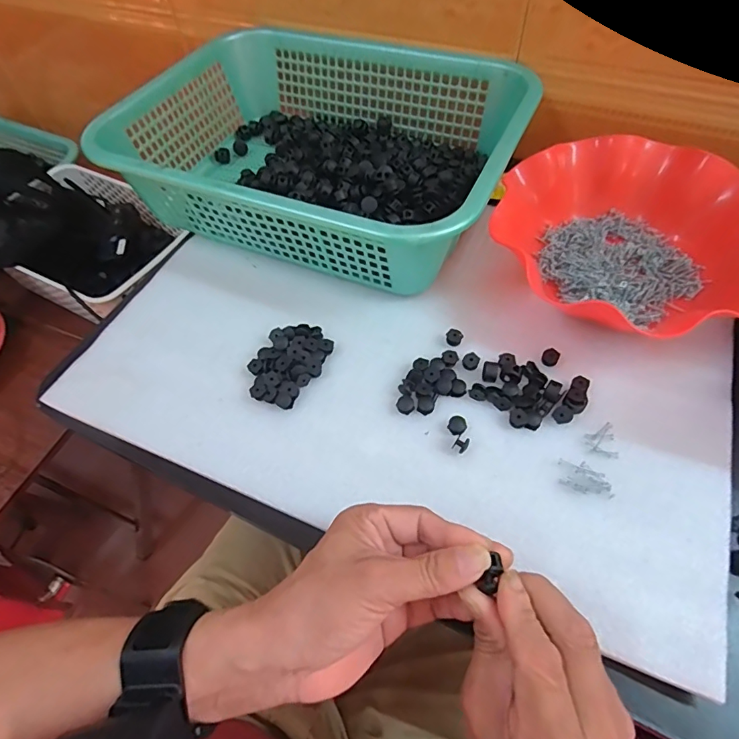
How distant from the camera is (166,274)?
1.557 ft

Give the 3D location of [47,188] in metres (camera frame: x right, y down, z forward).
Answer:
(-0.521, -0.293, 0.766)

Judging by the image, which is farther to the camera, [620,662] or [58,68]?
[58,68]

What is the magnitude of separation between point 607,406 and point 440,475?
14.2 cm

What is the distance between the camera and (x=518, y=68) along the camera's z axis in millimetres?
475

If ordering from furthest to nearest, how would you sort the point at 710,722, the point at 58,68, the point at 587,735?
the point at 58,68 > the point at 710,722 > the point at 587,735

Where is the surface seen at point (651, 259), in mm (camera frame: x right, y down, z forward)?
(260, -102, 437)

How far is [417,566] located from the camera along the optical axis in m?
0.248

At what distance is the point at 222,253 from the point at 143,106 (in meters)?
0.176

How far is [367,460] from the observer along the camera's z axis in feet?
1.165

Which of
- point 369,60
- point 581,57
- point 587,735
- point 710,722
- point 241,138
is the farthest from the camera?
point 241,138

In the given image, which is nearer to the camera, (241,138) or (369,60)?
(369,60)

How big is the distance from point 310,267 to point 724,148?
420 mm

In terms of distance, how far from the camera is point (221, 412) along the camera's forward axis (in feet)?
1.272

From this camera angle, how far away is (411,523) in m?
0.278

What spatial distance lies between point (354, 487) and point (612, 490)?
0.592 ft

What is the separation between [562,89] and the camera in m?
0.502

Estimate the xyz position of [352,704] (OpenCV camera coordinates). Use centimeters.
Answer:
(-1.6, 31.9, 45.1)

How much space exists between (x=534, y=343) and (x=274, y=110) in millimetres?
469

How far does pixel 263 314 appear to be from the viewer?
44.6cm

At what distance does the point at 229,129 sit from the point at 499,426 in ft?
1.646

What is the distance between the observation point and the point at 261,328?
436 millimetres

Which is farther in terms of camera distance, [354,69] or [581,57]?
[354,69]
